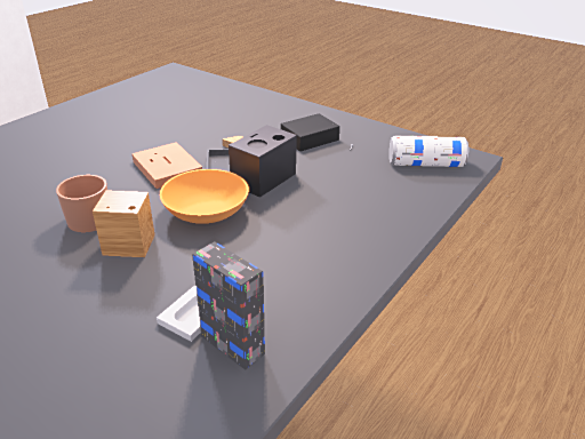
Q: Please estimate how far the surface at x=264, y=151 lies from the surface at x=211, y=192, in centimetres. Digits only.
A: 11.2
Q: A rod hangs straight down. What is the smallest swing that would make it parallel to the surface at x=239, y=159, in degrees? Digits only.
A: 0
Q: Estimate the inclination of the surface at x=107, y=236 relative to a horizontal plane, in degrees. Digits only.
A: 90
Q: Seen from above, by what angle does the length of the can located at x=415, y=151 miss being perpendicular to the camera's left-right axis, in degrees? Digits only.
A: 89
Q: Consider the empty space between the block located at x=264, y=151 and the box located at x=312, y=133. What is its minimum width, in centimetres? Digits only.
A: 7.2
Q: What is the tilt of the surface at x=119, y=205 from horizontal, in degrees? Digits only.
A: 0
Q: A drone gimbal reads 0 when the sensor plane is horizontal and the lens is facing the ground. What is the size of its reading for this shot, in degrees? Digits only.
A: 56
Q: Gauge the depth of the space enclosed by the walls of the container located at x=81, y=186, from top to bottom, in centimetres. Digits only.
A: 5.6
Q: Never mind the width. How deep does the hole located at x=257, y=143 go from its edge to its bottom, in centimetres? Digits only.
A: 0.5
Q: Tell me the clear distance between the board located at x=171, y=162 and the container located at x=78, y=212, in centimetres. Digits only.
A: 9.3
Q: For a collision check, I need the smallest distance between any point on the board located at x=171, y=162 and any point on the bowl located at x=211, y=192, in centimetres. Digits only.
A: 4.2
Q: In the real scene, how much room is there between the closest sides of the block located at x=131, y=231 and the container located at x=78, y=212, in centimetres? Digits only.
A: 2.3
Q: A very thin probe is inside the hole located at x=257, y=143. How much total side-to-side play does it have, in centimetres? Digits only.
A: 3.3
